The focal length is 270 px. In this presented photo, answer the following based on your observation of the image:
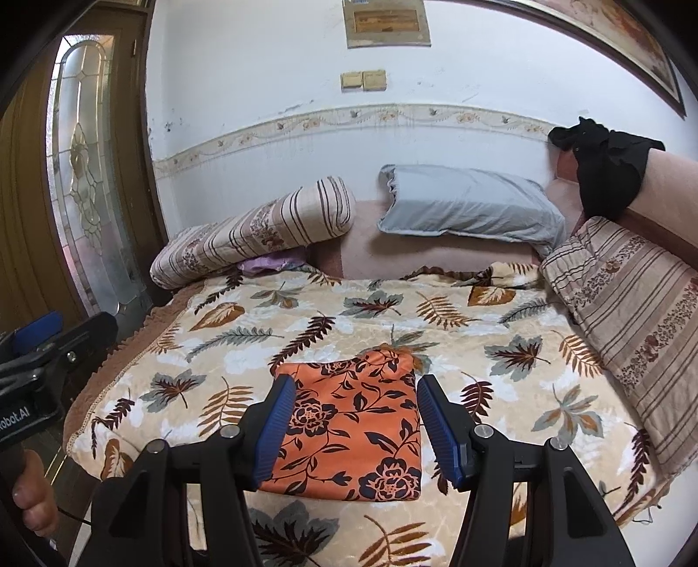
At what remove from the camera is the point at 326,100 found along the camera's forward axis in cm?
81.3

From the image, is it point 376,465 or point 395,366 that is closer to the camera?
point 376,465

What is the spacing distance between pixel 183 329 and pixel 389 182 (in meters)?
0.781

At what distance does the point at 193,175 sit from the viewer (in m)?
1.008

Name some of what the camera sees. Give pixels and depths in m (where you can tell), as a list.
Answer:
- black garment (611, 174)
- leaf blanket (501, 331): 0.540 m
- orange floral garment (349, 418): 0.350 m

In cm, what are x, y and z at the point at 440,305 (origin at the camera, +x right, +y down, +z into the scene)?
(22.7, -0.3, 67.3)

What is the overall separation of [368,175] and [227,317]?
734mm

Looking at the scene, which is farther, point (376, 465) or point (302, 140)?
point (302, 140)

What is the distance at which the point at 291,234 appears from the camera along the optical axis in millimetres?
712

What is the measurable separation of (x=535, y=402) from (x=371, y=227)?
654 mm

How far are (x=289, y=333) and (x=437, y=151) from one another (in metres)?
0.851

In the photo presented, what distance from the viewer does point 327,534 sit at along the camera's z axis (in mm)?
244

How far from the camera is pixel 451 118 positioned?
79.1 centimetres

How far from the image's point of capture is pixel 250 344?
0.583 meters

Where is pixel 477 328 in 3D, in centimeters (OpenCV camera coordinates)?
(28.4, 5.0, 56.5)

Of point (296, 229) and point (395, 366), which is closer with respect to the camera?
point (395, 366)

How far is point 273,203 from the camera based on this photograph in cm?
74.2

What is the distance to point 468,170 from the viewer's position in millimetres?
825
